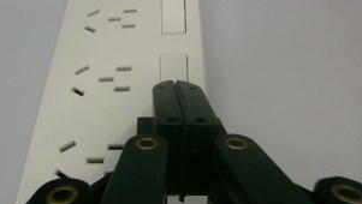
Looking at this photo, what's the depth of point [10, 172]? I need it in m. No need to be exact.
About 0.14 meters

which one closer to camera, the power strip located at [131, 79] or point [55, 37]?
The power strip located at [131, 79]

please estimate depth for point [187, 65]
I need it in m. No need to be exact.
About 0.14 meters

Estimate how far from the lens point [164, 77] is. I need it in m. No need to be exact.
About 0.14 meters

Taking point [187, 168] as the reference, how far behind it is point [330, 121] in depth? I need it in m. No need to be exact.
About 0.06 meters

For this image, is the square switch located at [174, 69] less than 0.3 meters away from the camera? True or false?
True

